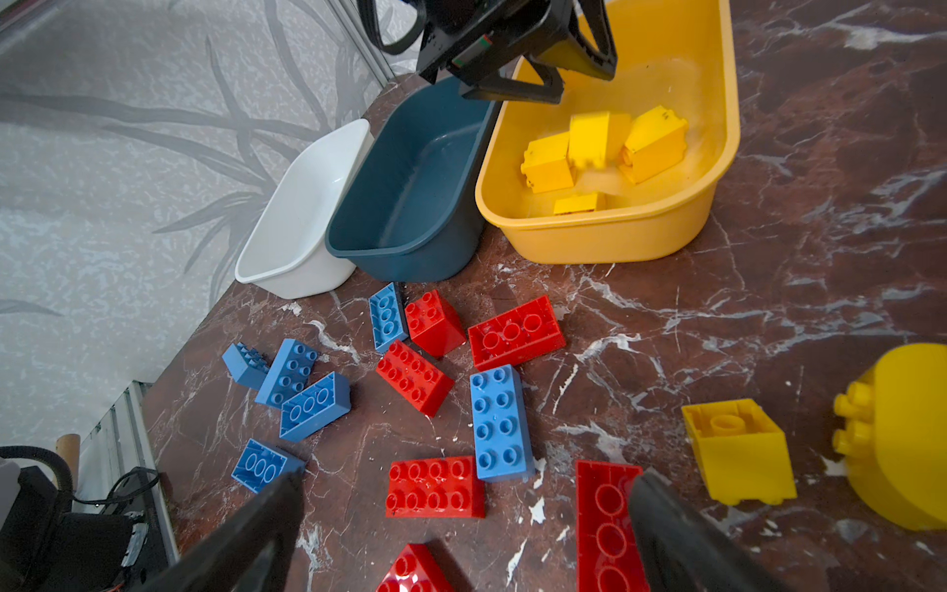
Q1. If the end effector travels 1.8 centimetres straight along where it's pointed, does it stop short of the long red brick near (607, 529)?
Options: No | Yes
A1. Yes

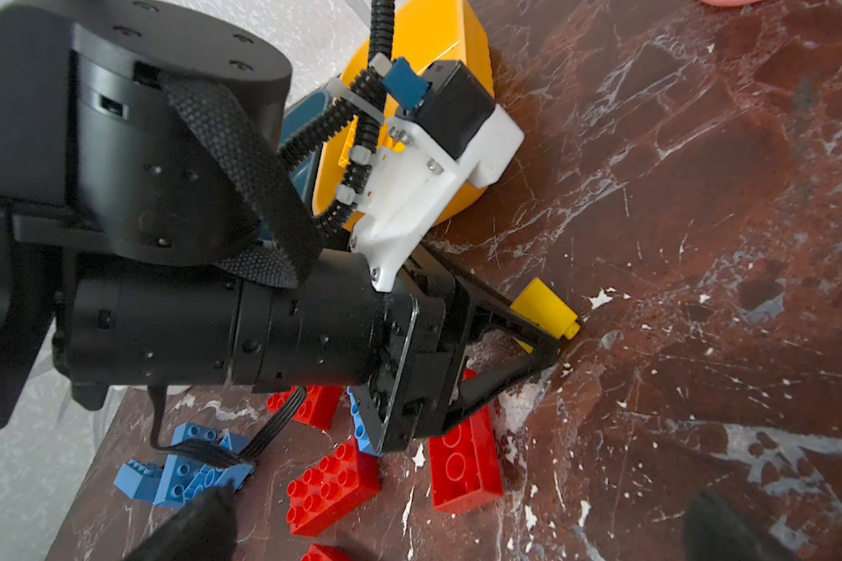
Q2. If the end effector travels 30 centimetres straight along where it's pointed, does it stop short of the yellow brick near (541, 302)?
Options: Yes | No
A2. No

